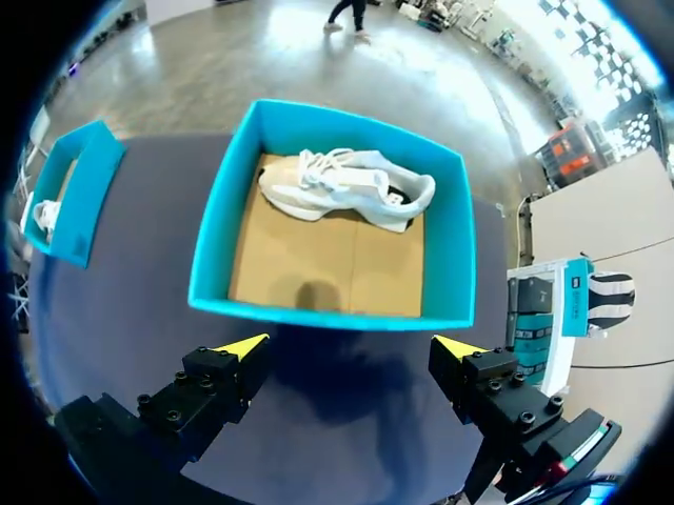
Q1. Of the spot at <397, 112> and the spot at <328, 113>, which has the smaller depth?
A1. spot at <328, 113>

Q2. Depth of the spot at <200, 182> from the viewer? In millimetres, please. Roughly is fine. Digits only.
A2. 338

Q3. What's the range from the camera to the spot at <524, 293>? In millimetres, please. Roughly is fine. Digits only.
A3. 1034

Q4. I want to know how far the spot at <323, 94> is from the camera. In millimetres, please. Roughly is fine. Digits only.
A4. 1428

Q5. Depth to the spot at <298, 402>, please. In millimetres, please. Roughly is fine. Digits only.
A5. 321

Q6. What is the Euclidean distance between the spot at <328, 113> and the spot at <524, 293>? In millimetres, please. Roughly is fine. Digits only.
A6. 1388

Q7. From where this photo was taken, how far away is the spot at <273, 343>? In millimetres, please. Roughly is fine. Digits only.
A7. 331

